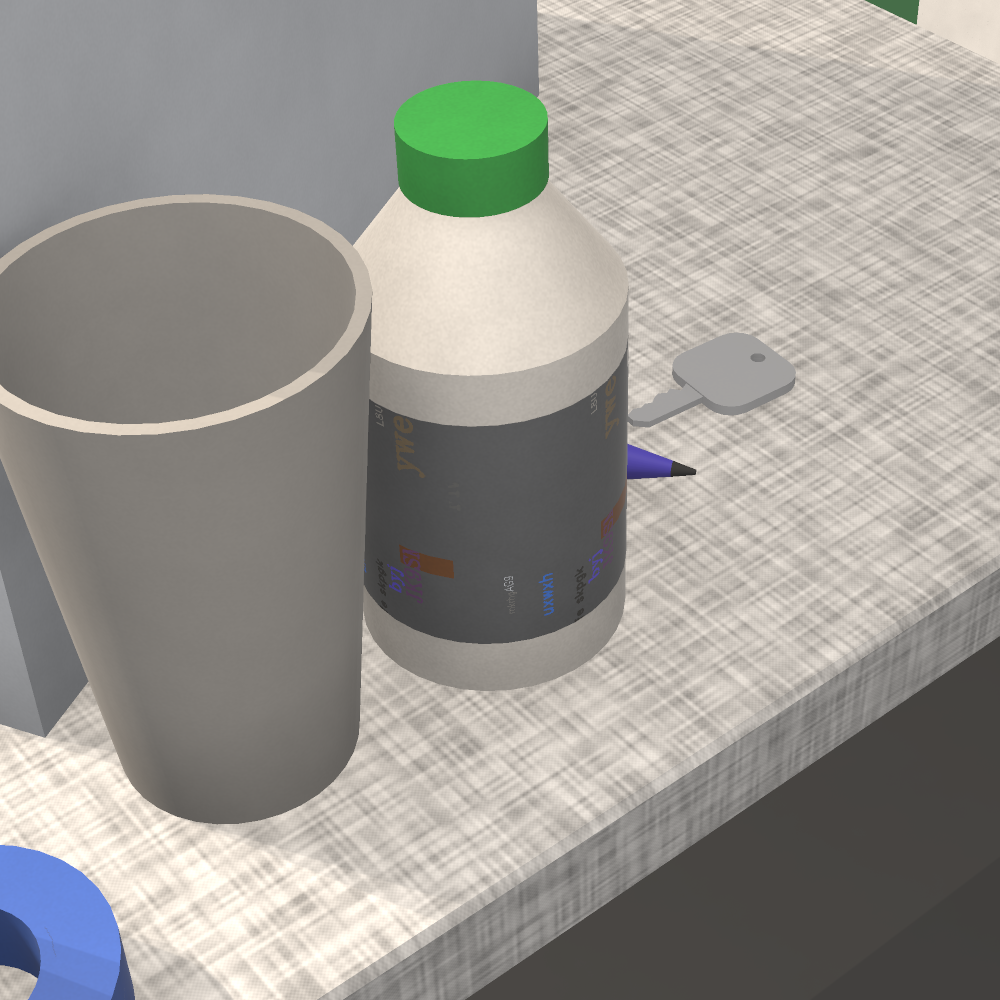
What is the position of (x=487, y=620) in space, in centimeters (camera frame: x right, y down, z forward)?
(-0.3, 2.6, 43.5)

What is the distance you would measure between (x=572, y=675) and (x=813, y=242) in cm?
18.8

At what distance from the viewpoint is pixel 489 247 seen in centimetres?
38.9

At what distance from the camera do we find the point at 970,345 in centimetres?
54.1

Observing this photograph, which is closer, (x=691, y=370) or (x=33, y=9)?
(x=33, y=9)

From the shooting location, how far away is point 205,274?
40.3 cm

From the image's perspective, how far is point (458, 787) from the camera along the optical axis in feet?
1.405

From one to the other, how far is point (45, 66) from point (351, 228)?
15.9 cm

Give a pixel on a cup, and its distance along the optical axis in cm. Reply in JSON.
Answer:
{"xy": [204, 511], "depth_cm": 35.4}

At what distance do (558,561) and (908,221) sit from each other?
0.702ft

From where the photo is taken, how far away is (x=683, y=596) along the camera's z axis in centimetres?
47.1

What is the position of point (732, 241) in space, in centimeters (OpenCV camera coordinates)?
(6.8, -7.5, 58.3)

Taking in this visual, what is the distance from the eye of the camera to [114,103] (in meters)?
0.410

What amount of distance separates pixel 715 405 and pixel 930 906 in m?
0.850

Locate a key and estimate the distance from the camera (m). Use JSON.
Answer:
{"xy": [721, 379], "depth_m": 0.528}

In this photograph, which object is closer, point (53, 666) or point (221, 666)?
point (221, 666)

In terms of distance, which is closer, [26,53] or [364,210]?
[26,53]

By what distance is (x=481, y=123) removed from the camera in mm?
388

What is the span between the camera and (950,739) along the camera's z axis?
1398 mm
